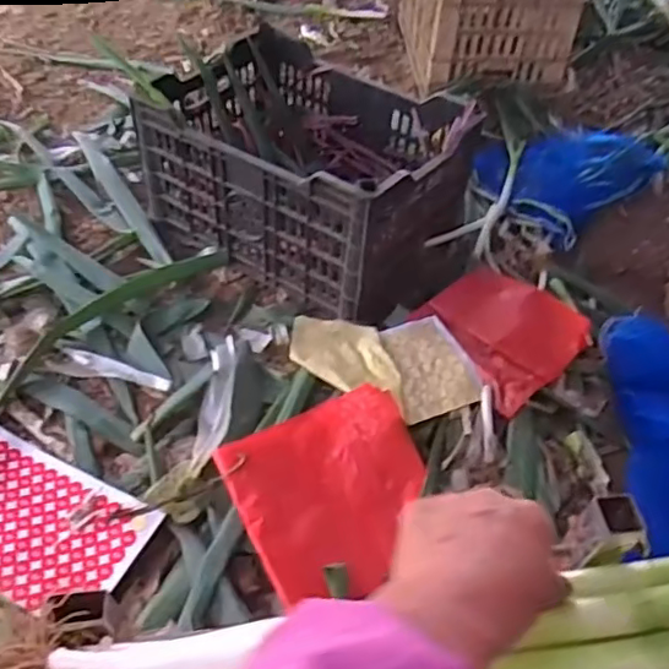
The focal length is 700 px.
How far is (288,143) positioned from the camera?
1274mm

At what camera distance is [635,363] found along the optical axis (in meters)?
1.039

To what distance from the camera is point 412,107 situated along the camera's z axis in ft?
3.767

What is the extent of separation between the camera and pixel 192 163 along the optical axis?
1080 millimetres

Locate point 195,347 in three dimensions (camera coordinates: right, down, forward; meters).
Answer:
(-0.209, 0.019, 1.046)

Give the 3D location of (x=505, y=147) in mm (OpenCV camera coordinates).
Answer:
(348, -380, 1416)

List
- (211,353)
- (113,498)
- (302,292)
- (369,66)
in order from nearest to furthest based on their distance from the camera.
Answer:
(113,498), (211,353), (302,292), (369,66)

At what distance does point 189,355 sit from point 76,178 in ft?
1.577

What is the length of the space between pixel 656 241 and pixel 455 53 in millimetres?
617

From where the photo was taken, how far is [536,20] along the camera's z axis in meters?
1.530

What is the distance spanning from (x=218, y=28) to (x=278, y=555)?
1456 millimetres

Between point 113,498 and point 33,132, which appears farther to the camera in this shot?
point 33,132

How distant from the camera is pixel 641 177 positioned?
1405 mm

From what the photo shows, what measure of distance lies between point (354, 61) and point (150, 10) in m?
0.621

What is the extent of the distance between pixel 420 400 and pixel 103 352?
46.8 cm

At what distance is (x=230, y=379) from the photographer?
975mm

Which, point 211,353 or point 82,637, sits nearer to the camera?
point 82,637

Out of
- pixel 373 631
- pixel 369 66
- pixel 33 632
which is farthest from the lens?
pixel 369 66

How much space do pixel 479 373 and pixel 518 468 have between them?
0.149 meters

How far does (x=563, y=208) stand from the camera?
1262mm

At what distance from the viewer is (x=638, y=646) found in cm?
38.9

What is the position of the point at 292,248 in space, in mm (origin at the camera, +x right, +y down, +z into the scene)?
(-65, -132, 1063)

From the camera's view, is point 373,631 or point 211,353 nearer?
point 373,631
